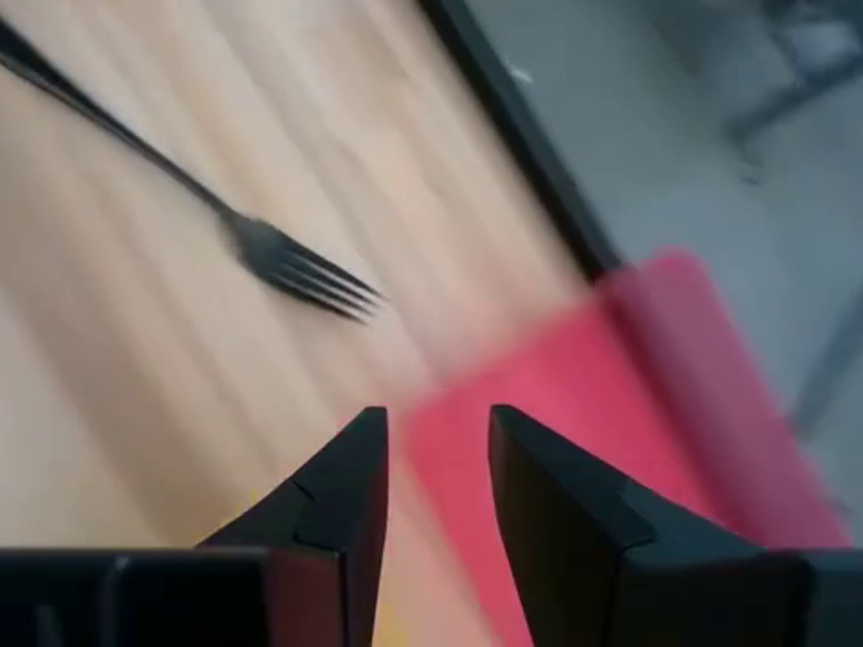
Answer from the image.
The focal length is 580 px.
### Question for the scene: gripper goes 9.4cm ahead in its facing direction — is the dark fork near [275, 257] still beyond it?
yes

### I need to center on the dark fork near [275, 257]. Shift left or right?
left

